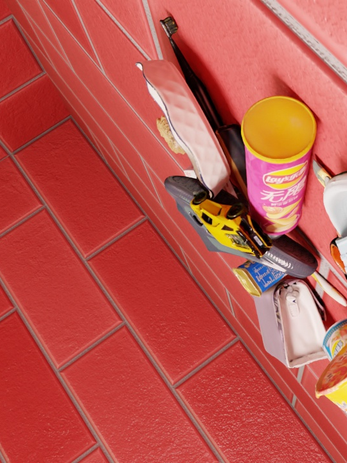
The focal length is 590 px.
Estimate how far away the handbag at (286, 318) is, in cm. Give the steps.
Opposite edges: (283, 281), (300, 366)
True size across the line of sight ≈ 15.6 cm
Size in the image = √((300 - 283)² + (366 - 281)²) = 87 px
Distance = focal length × true size / size in the image = 590 × 15.6 / 87 = 105.8 cm
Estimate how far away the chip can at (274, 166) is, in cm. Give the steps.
Opposite edges: (278, 95), (278, 236)
True size across the line of sight ≈ 15.5 cm
Size in the image = 236 - 95 = 141 px
Distance = focal length × true size / size in the image = 590 × 15.5 / 141 = 64.9 cm
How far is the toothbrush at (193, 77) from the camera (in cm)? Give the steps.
Opposite edges: (165, 18), (217, 129)
True size across the line of sight ≈ 16.7 cm
Size in the image = √((217 - 165)² + (129 - 18)²) = 123 px
Distance = focal length × true size / size in the image = 590 × 16.7 / 123 = 80.1 cm
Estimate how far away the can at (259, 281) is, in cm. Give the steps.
Opposite edges: (250, 294), (280, 271)
True size across the line of sight ≈ 6.6 cm
Size in the image = √((280 - 250)² + (294 - 271)²) = 38 px
Distance = focal length × true size / size in the image = 590 × 6.6 / 38 = 102.5 cm
